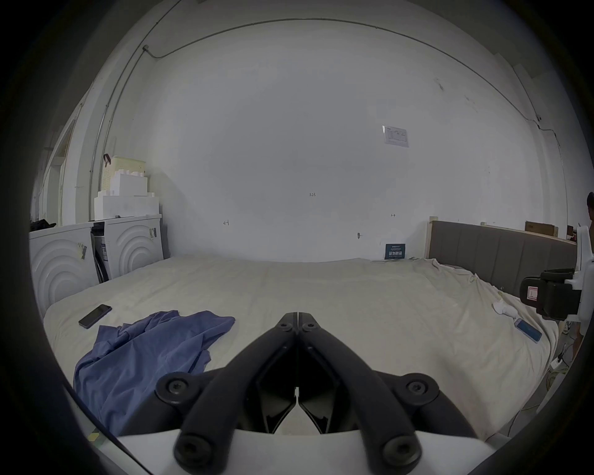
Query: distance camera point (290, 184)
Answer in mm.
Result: 1207 millimeters
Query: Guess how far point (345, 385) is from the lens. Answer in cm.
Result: 4.7 centimeters
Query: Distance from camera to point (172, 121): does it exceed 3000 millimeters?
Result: no
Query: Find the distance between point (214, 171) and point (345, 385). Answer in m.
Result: 1.468 meters
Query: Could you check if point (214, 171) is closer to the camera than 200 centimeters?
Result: yes
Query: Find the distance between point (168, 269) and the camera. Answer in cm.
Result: 86.4 centimeters
